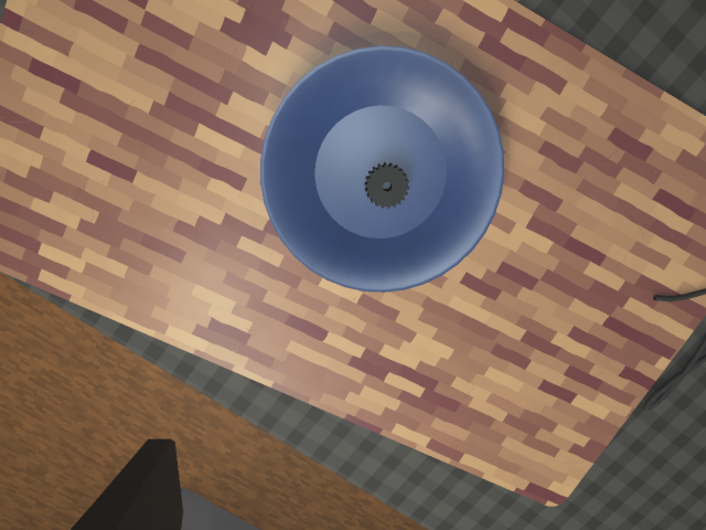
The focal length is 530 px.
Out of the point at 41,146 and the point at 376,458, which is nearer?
the point at 41,146

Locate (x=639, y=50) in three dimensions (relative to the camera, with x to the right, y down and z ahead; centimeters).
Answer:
(19.2, -14.4, 35.3)

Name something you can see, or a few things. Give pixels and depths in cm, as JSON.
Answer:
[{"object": "gear", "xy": [393, 191], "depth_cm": 35.9}, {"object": "plate", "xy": [364, 133], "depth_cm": 35.8}]

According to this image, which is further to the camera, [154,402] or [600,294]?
[154,402]

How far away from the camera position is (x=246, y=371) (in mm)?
414

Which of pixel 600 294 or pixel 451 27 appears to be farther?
pixel 600 294

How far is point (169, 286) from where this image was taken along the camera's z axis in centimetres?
39.1

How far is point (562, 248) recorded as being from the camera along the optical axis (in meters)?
0.39

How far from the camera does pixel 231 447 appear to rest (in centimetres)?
138.6

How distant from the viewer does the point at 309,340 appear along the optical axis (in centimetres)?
40.7

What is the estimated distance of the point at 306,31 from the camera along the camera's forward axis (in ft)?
1.12

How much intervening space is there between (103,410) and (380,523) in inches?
31.78

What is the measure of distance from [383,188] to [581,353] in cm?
20.8

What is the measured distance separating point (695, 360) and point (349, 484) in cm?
117.4

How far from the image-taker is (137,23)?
0.34m

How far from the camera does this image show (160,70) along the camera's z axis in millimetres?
346

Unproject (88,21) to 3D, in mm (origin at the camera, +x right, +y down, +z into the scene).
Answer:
(-169, -156, 337)

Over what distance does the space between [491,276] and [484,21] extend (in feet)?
0.58
